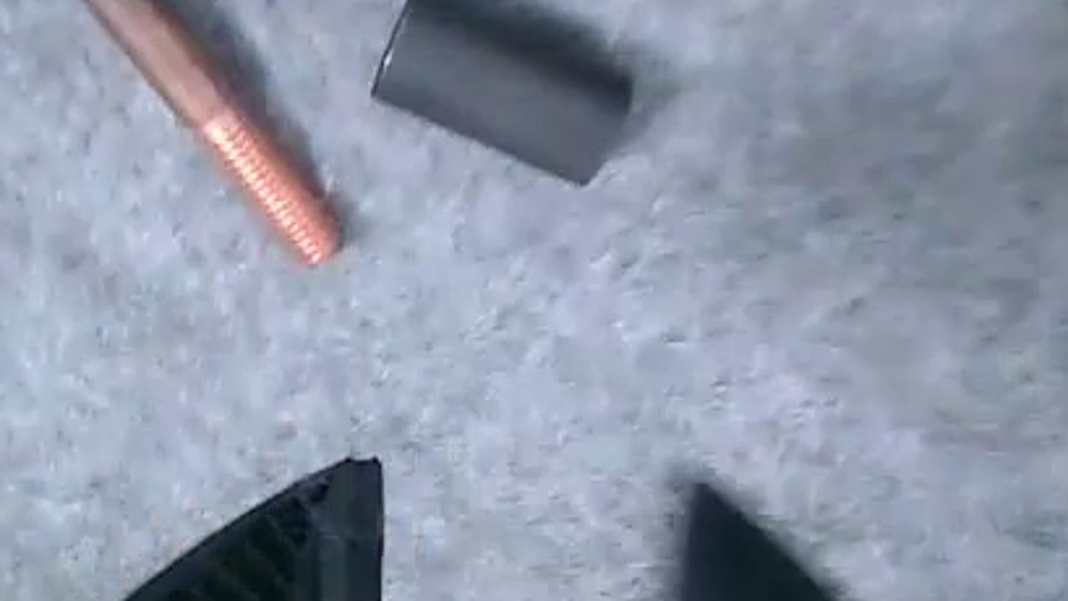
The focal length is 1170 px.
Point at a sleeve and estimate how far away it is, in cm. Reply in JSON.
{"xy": [502, 79], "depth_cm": 16.4}
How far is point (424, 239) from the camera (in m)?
0.192
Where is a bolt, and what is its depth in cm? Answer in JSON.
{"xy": [155, 32], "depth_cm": 16.6}
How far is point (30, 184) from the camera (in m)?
0.190
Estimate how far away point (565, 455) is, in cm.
21.3
